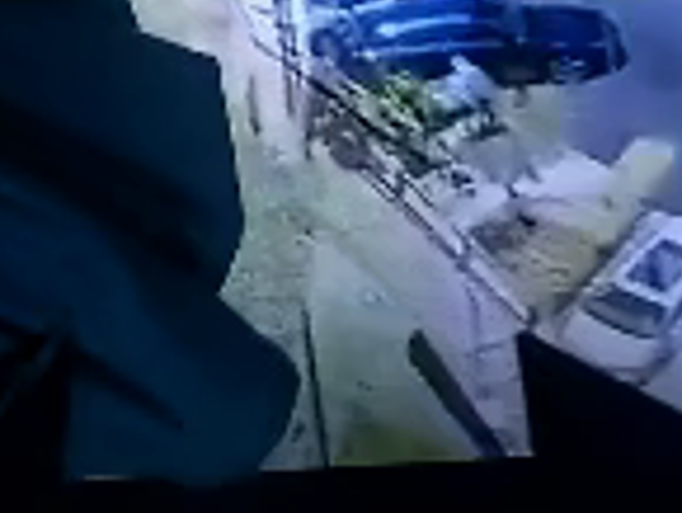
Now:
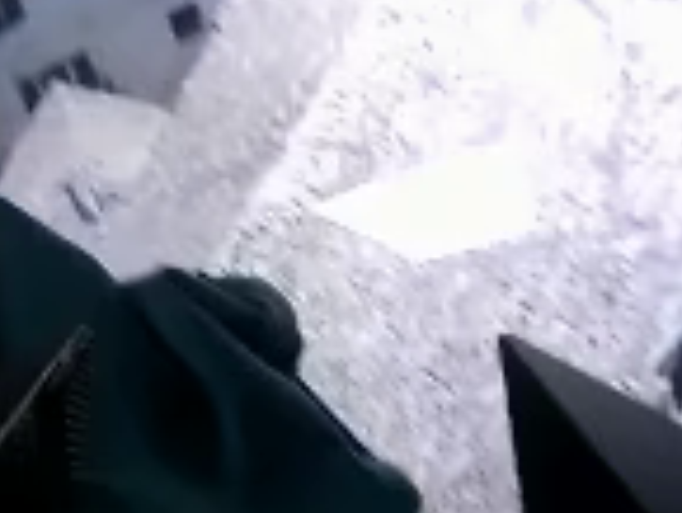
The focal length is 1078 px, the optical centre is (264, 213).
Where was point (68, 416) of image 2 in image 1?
on the gripper
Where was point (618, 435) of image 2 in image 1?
on the gripper
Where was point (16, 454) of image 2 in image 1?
on the gripper
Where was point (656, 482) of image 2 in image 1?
on the gripper
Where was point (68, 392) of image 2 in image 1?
on the gripper
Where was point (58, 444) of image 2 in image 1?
on the gripper
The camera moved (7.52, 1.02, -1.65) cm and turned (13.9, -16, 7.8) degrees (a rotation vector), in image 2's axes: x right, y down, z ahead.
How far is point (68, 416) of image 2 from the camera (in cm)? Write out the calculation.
Match in image 1: it moves with the camera, so can't triangulate
Estimated depth ~ 15.4 cm
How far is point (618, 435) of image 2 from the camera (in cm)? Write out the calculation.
Match in image 1: it moves with the camera, so can't triangulate
Estimated depth ~ 12.6 cm
